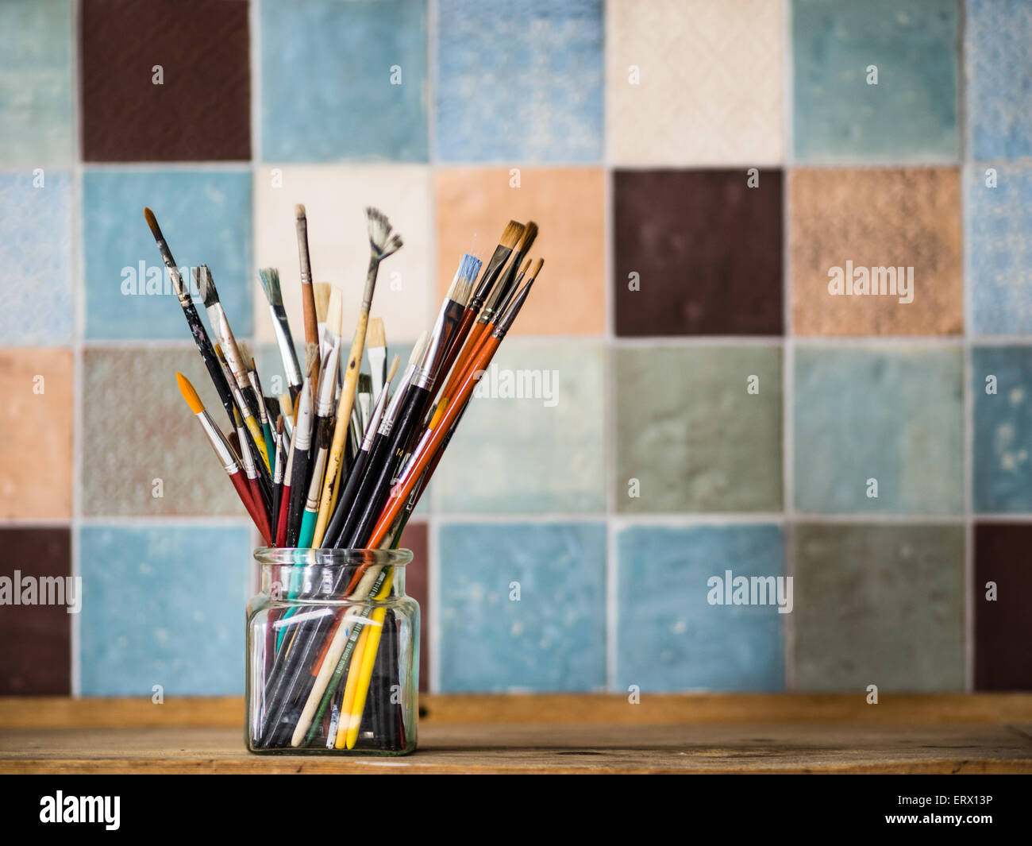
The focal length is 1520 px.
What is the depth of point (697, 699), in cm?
88.2
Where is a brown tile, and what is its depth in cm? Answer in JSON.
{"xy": [877, 241], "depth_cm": 89.6}
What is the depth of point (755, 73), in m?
0.902
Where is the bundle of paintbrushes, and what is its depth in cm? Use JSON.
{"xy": [343, 470], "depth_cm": 75.1}
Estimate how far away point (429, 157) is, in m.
0.900
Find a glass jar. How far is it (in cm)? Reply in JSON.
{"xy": [331, 654], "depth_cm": 72.7}
